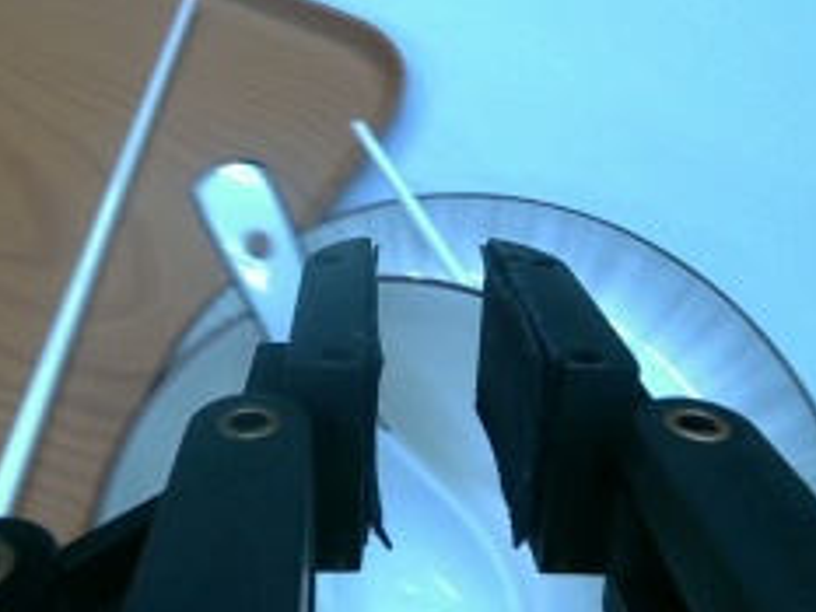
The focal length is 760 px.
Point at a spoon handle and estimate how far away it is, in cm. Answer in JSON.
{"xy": [243, 218], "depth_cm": 16.4}
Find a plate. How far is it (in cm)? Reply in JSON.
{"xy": [747, 330], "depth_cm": 20.9}
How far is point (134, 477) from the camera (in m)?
0.151
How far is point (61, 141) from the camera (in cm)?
27.7
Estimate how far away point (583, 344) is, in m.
0.079
